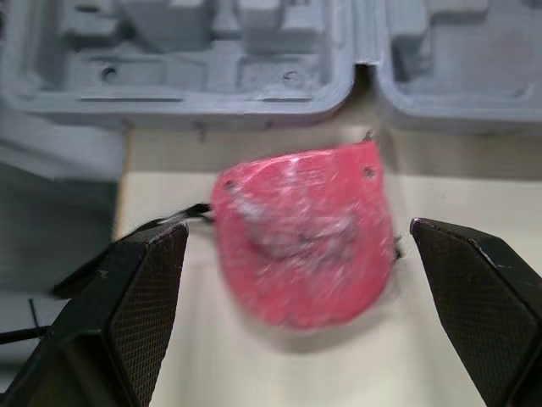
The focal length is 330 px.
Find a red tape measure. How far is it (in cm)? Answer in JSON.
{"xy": [300, 241], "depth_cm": 10.6}
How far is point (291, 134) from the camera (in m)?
0.125
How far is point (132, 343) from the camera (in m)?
0.063
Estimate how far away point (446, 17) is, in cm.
12.8
